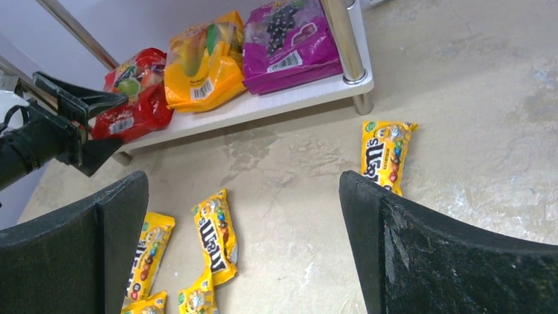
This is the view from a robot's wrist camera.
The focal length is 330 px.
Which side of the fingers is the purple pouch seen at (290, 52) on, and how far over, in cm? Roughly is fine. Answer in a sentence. Centering the tool tip on the purple pouch seen at (290, 52) calls for a sideways translation of 6 centimeters to the right.
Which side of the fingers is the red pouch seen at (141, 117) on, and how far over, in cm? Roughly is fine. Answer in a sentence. Centering the tool tip on the red pouch seen at (141, 117) calls for a sideways translation of 17 centimeters to the left.
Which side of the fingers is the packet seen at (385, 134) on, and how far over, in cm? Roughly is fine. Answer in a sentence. Centering the tool tip on the packet seen at (385, 134) calls for a sideways translation of 17 centimeters to the right.
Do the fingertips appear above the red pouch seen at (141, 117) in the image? No.
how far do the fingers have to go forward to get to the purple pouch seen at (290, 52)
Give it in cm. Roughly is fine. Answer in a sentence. The along-axis distance from the fingertips to the purple pouch seen at (290, 52) works out to 27 centimeters.
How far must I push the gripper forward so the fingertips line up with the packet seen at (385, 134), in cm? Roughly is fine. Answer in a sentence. Measured along the approach axis, the fingertips are short of the packet seen at (385, 134) by 17 centimeters.
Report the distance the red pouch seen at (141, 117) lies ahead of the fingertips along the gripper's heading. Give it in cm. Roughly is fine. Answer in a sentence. The along-axis distance from the fingertips to the red pouch seen at (141, 117) works out to 28 centimeters.
